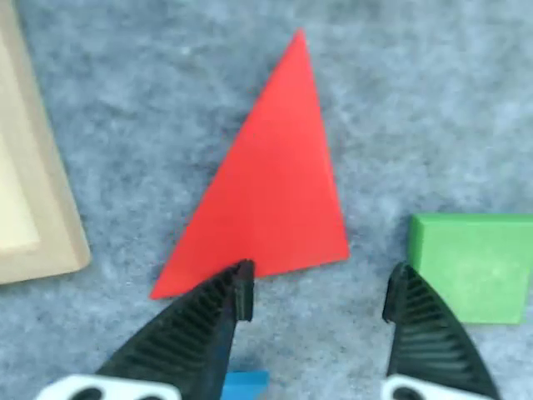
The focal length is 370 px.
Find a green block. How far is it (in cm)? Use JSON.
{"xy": [475, 257], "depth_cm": 11.0}
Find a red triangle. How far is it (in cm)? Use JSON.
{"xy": [269, 210], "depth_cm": 11.3}
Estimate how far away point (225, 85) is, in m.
0.107
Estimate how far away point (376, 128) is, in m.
0.110
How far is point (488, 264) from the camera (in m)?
0.111
